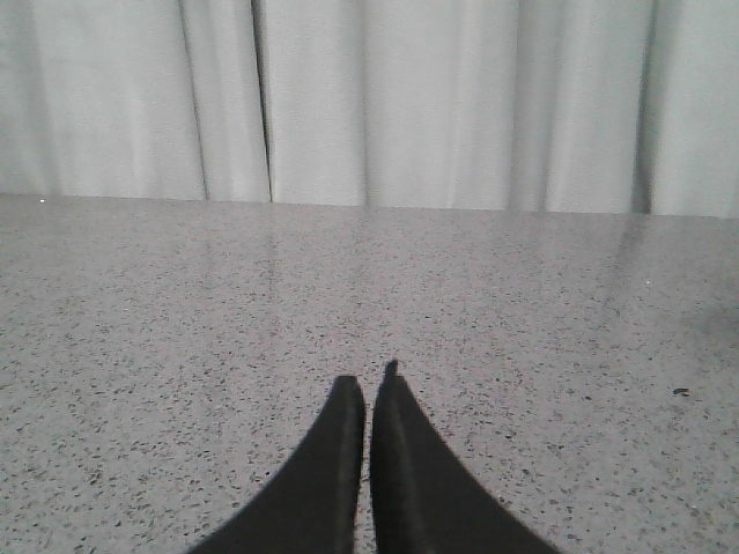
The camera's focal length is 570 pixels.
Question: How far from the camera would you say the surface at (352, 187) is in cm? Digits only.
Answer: 61.9

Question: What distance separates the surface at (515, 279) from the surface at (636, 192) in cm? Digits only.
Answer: 27.6

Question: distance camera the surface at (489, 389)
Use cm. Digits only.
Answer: 30.4

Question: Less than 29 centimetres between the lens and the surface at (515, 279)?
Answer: No

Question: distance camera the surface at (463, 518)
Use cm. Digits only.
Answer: 7.0

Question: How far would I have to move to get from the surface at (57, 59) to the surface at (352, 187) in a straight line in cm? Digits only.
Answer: 32.9

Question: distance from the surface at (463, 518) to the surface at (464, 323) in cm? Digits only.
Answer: 30.7

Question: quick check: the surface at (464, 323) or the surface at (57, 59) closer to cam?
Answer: surface at (464, 323)

